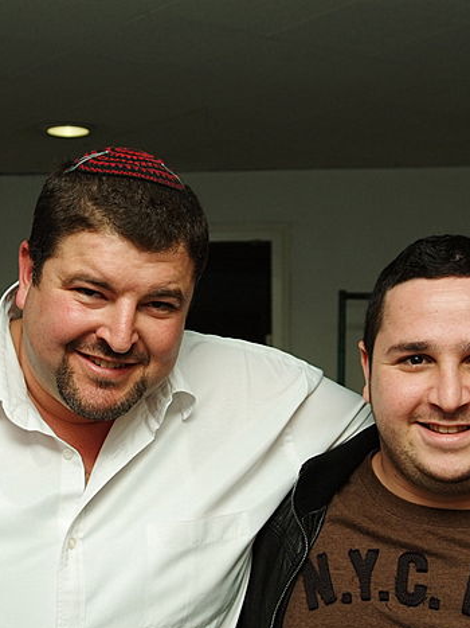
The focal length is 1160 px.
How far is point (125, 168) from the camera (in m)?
1.114
